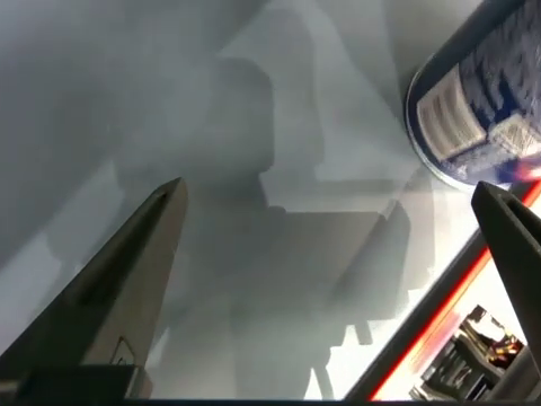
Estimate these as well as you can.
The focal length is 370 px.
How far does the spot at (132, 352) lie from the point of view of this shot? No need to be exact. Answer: approximately 9cm
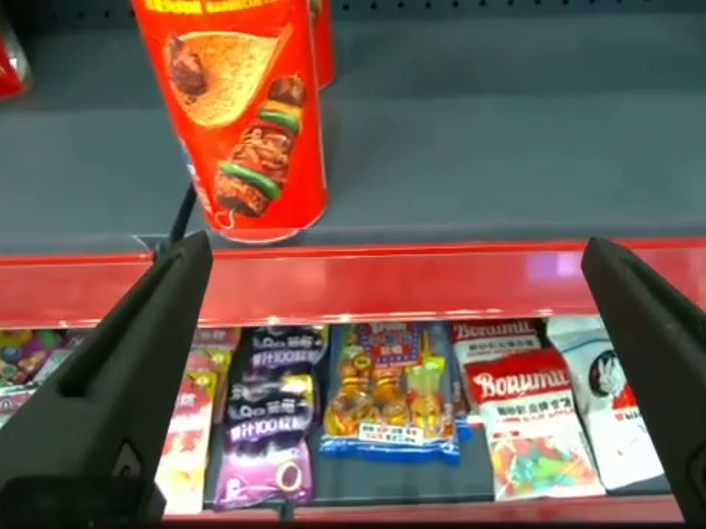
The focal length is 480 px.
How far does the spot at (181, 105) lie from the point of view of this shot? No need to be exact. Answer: approximately 19cm
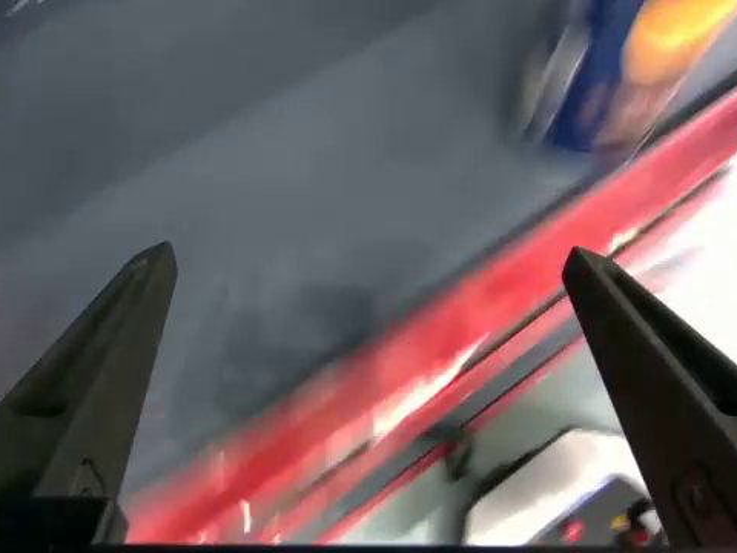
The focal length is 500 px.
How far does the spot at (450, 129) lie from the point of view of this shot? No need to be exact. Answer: approximately 26cm
